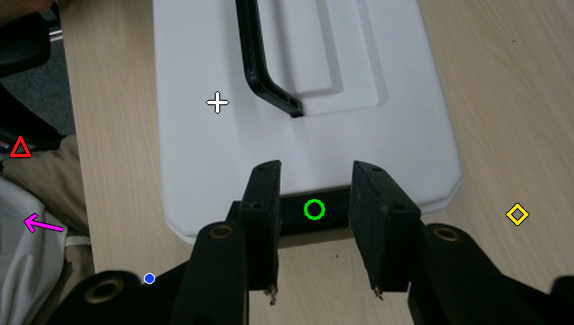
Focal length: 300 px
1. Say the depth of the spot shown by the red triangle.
~1070 mm
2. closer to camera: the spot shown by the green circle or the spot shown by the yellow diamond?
the spot shown by the green circle
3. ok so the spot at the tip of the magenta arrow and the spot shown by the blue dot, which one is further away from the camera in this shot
the spot at the tip of the magenta arrow
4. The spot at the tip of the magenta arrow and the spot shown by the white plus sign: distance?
~373 mm
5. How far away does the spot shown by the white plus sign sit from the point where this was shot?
~174 mm
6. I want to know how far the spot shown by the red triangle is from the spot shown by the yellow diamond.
~1438 mm
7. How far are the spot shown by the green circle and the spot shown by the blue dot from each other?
~231 mm
